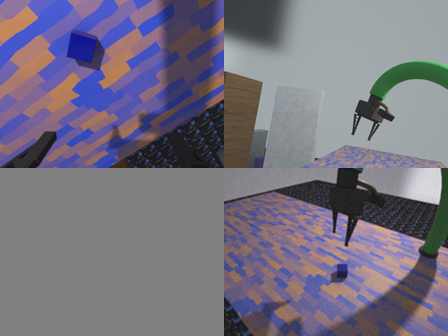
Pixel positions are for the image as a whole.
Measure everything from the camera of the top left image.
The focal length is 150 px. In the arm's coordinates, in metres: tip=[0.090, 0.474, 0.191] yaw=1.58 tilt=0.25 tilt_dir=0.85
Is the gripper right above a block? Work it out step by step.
Block: pixel (82, 45)
Spot straight below the gripper: (100, 58)
Gap right in the image ≈ -0.032 m
Gap up in the image ≈ 0.037 m
Image right, in the arm's axes = (cos(yaw), sin(yaw)) = (cos(1.58), sin(1.58)) = (-0.009, 1.000)
Image up, in the arm's axes = (-sin(yaw), cos(yaw)) = (-1.000, -0.009)
Move = gap right × image right + gap up × image up = -0.032 × (-0.009, 1.000) + 0.037 × (-1.000, -0.009) = (-0.037, -0.032) m
Target = tip + move = (0.090, 0.474) + (-0.037, -0.032) = (0.053, 0.442) m
Distance to move = √((-0.037)² + (-0.032)²) = 0.049 m
Lined up (within 0.02 m)? 0.049 ≥ 0.02, so no
